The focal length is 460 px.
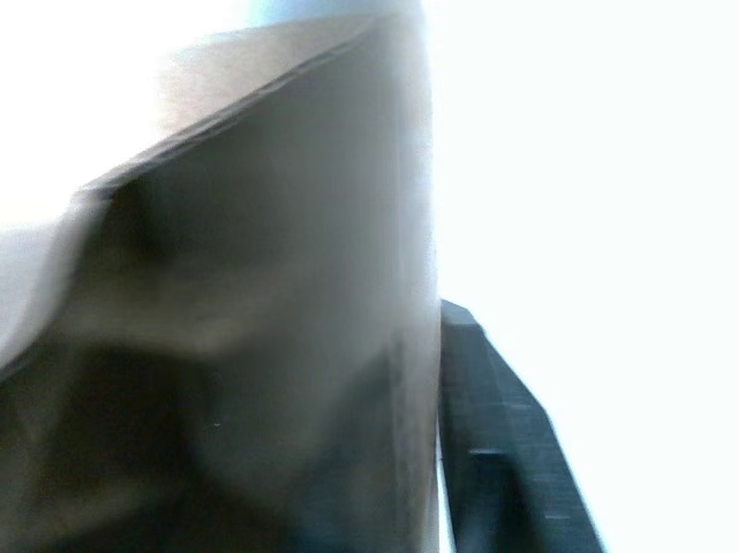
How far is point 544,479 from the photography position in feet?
0.196

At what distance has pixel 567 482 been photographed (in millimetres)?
58

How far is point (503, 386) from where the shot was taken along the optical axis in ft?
0.225

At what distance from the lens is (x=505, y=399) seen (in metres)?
0.068

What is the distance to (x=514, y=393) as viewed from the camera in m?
0.066

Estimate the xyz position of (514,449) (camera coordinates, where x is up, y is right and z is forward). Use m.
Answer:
(-0.024, 0.020, 0.063)

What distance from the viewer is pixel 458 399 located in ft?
0.226

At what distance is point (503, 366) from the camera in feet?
0.221

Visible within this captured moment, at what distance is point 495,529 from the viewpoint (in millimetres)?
64

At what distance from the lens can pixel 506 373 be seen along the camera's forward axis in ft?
0.223
